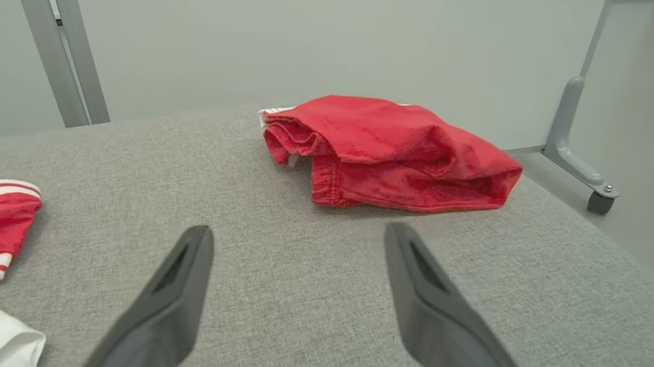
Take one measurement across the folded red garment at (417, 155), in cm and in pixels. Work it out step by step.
Actual size ≈ 18.1 cm
Endpoints: (268, 147), (515, 161)
Size in pixels = √((515 − 268)² + (161 − 147)²) = 247 px
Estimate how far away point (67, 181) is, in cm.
33.7
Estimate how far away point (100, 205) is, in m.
0.31
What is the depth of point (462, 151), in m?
0.28
